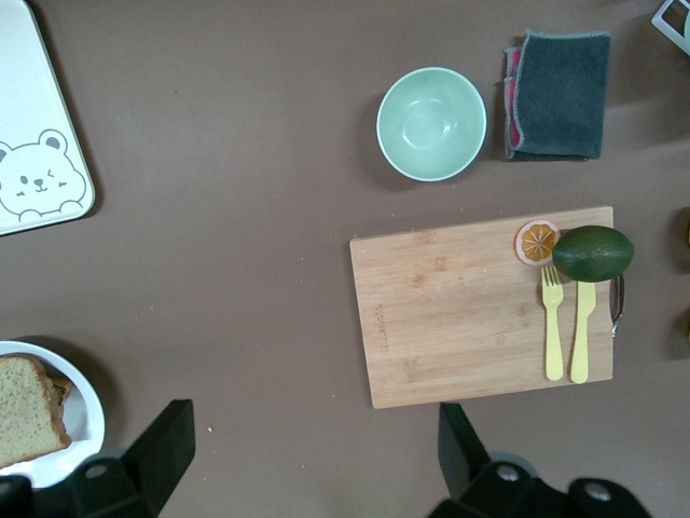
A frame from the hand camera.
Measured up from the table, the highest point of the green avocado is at 7cm.
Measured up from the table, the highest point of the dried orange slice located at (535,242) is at 2cm.
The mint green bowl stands 5cm high.
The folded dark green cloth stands 4cm high.
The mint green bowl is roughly 12cm across.
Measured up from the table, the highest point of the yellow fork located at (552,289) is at 2cm.
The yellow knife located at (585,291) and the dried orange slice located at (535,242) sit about 10cm from each other.
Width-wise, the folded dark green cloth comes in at 12cm.
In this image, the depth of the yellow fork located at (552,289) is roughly 53cm.
